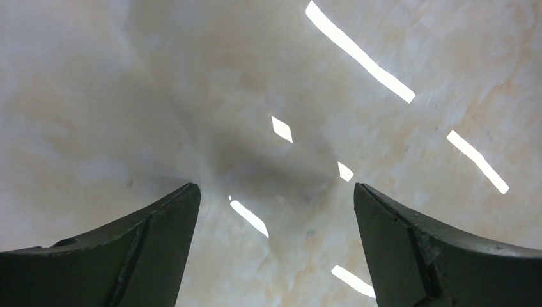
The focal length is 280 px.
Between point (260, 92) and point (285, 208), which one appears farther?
point (285, 208)

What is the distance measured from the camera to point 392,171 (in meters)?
0.172

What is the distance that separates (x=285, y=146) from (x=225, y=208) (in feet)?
0.165

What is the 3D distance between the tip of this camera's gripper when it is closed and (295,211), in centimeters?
2.8

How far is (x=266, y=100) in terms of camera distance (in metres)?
0.147

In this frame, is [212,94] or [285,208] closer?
[212,94]

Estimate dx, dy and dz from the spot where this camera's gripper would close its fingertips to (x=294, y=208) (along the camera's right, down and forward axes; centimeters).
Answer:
(1.2, 1.4, 1.9)

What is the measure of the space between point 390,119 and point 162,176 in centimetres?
13.3

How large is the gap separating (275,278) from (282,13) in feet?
0.519

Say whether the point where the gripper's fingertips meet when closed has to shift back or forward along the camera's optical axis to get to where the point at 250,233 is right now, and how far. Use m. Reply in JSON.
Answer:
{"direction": "forward", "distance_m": 0.019}

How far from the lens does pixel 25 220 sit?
145 millimetres

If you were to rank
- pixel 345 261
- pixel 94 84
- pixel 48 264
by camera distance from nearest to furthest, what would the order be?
pixel 48 264
pixel 94 84
pixel 345 261

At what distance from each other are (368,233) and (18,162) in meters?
0.174

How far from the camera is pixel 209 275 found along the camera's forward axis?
0.567 feet

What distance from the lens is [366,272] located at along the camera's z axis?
19.3cm

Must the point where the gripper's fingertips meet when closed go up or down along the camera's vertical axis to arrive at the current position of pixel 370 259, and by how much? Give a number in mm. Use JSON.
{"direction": "down", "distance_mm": 29}

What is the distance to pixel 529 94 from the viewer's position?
6.76 inches

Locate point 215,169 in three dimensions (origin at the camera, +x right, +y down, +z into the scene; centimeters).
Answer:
(-3.4, 0.9, 15.3)

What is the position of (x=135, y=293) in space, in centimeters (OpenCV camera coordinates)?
(-4.2, 4.2, 8.2)

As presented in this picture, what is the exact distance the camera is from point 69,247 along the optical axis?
0.215ft

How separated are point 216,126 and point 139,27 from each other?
5.8 centimetres

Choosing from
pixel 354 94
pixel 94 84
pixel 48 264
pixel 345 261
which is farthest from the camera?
pixel 345 261

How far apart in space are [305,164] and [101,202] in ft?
0.376

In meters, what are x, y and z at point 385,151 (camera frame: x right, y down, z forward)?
(0.066, -0.001, 0.167)

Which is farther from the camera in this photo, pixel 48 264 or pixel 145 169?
pixel 145 169

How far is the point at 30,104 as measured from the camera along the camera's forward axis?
0.425 feet

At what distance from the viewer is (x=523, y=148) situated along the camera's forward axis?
183 millimetres
